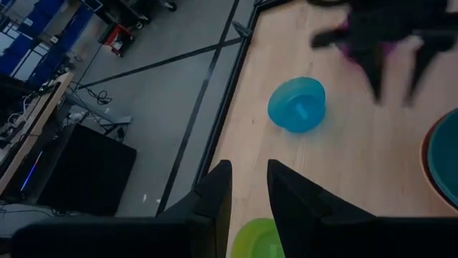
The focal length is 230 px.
Prompt: Check this for me: is the blue bowl near 296,108 narrower than 7 cm? (yes/no)
Response: no

Prompt: In this photo, which way must the lime green bowl near 256,242 travel vertically to reach the blue bowl near 296,108: up or down?
Response: up

